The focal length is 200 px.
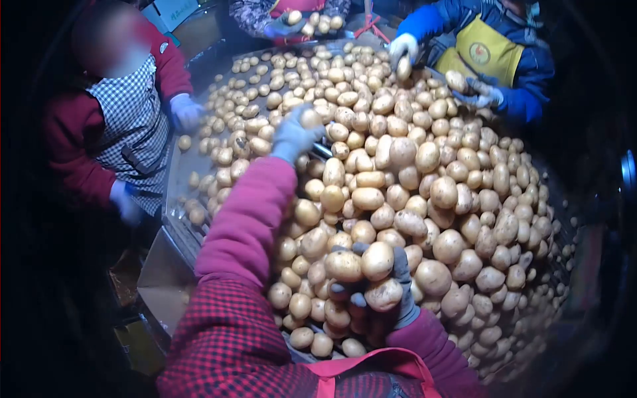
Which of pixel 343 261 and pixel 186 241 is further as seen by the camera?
pixel 186 241

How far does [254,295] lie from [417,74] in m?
0.745

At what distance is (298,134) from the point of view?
0.378m

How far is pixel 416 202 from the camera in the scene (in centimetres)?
37.5

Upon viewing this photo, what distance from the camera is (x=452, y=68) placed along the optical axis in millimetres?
545

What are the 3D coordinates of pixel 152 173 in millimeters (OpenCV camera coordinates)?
(-682, -116, 585)

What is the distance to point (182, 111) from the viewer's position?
49.9 cm

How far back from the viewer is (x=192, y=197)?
513 millimetres

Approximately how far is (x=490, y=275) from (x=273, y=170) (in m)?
0.439

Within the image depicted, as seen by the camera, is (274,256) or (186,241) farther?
(186,241)

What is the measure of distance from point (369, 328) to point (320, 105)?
0.546 meters

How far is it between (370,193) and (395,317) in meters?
0.230

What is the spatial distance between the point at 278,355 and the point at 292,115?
1.349 ft

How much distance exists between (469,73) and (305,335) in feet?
3.077

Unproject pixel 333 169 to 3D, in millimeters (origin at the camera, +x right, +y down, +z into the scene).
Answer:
(19, -70, 431)

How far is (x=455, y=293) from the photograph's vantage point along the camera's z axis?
10.87 inches

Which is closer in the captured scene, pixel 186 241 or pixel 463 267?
pixel 463 267

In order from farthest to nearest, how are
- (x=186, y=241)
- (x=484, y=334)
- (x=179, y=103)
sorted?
(x=179, y=103)
(x=186, y=241)
(x=484, y=334)

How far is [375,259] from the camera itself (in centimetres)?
26.1

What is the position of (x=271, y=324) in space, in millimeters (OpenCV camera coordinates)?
(-58, 133, 189)

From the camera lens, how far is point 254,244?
0.271 m

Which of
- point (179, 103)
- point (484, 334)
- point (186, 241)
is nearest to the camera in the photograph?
point (484, 334)

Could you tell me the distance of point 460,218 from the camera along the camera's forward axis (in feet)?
1.132
